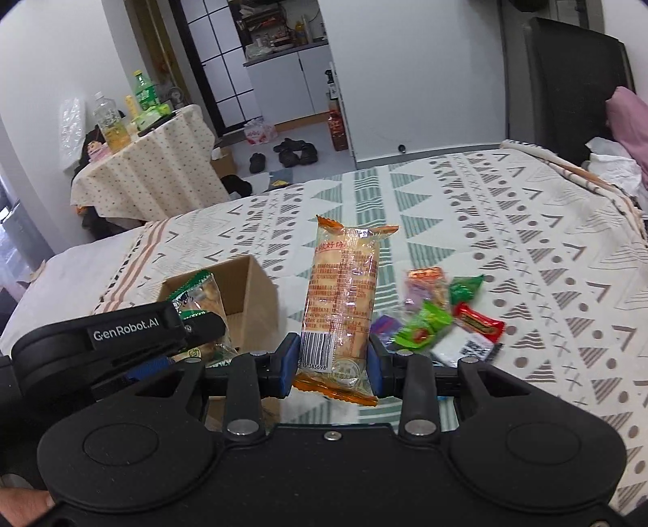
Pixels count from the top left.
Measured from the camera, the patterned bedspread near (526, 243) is 39.4 centimeters away.
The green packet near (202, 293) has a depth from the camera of 20.5 centimeters.
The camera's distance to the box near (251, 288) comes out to 32.8 centimeters.
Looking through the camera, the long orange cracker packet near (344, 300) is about 13.2 centimeters away.
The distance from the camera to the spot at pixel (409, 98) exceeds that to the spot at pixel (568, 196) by 92.9 centimeters.
